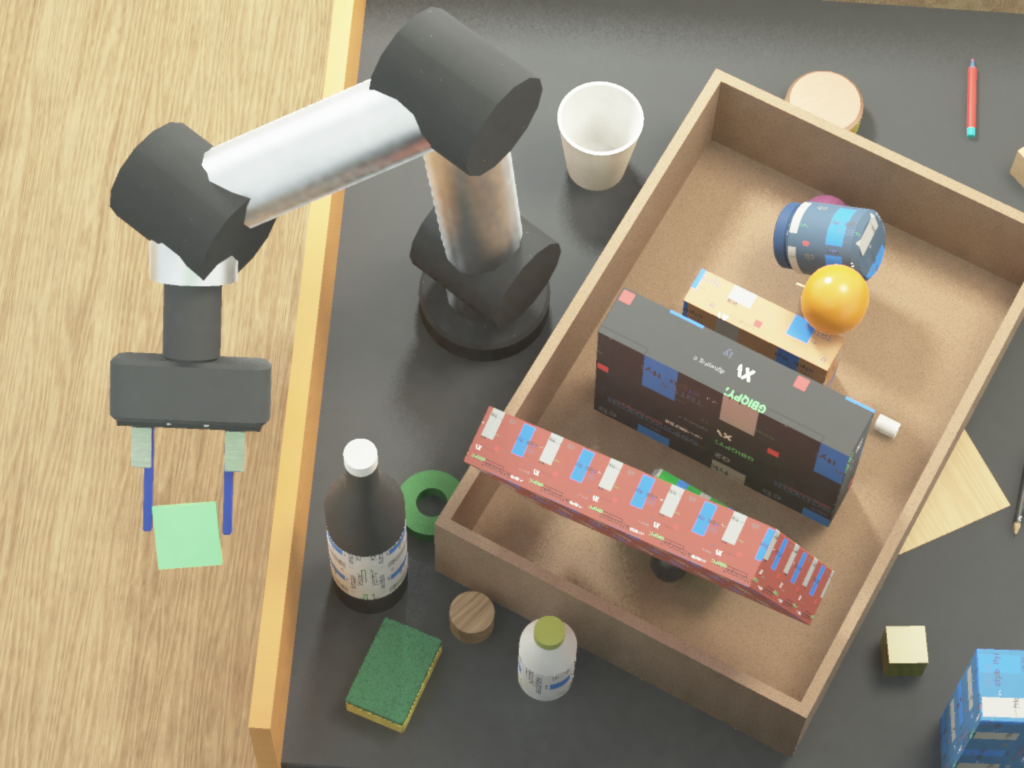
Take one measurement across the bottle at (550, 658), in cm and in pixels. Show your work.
True size ~ 5.3 cm
Opposite edges: (519, 656), (574, 660)
Size in the image = sqrt((574 - 519)**2 + (660 - 656)**2) = 55 px
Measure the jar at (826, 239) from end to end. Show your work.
True size ~ 11.4 cm
Opposite edges: (774, 233), (884, 247)
Size in the image = sqrt((884 - 774)**2 + (247 - 233)**2) = 111 px
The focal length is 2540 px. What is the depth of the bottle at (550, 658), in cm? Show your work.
Distance = focal length * true size / size in the image = 2540 * 5.3 / 55 = 244.8 cm
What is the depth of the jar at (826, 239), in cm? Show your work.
Distance = focal length * true size / size in the image = 2540 * 11.4 / 111 = 260.9 cm
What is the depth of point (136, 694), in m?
3.401
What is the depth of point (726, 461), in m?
2.576
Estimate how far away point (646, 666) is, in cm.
247.8
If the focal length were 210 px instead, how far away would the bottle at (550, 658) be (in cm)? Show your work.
Distance = focal length * true size / size in the image = 210 * 5.3 / 55 = 20.2 cm
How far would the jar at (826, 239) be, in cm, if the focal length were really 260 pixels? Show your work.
Distance = focal length * true size / size in the image = 260 * 11.4 / 111 = 26.7 cm
